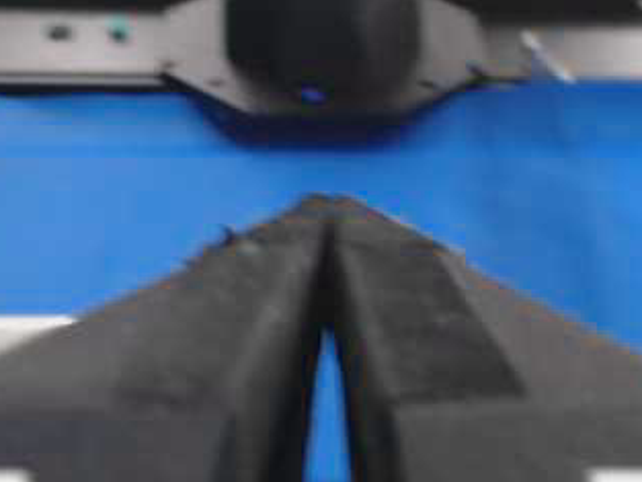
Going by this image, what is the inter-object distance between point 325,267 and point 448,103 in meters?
0.676

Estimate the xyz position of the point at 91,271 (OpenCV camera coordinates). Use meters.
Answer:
(-0.115, 0.015, 0.656)

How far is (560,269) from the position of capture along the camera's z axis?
0.673 metres

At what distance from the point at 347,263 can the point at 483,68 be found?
0.702m

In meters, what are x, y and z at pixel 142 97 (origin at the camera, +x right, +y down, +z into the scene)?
(-0.111, -0.090, 0.812)

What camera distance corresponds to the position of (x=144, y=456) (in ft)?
0.286

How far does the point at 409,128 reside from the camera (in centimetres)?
79.2

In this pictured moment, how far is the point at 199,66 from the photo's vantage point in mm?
802

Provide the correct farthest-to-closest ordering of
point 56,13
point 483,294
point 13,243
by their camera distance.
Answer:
point 56,13 → point 13,243 → point 483,294

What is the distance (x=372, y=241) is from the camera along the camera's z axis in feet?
0.462

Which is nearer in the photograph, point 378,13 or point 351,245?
point 351,245

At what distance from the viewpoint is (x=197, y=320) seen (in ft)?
0.370

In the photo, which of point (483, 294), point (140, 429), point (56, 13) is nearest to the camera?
point (140, 429)

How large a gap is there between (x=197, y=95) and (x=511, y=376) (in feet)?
2.327

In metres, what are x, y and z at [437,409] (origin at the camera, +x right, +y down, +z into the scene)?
(0.008, 0.011, 0.089)

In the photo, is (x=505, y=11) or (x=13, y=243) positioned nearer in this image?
(x=13, y=243)

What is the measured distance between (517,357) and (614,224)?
2.043 feet

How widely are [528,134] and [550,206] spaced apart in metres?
0.080

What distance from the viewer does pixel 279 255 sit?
0.443ft

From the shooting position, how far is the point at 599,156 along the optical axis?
0.770 metres

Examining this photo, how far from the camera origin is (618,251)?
2.255 feet

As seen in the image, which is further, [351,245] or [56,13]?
[56,13]

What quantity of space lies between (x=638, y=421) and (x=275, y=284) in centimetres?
4.4
